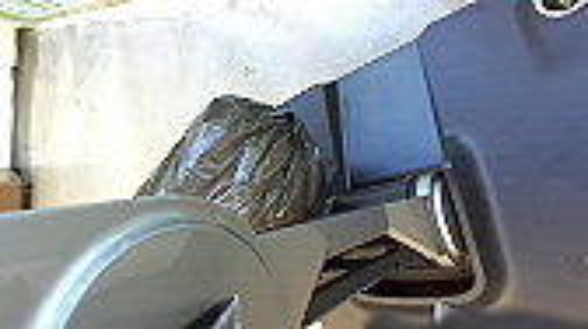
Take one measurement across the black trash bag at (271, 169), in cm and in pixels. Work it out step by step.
Real size ≈ 19.5 cm
Opposite edges: (178, 142), (323, 185)
Size in pixels = √((323 − 178)² + (185 − 142)²) = 151 px
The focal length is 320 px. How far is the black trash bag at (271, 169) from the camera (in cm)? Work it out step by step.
Depth = focal length × real size / size in pixels = 320 × 19.5 / 151 = 41.3 cm
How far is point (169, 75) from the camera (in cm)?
153.9
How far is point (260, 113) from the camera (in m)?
0.424
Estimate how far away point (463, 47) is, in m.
0.454
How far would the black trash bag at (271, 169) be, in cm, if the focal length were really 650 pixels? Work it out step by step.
Depth = focal length × real size / size in pixels = 650 × 19.5 / 151 = 83.9 cm
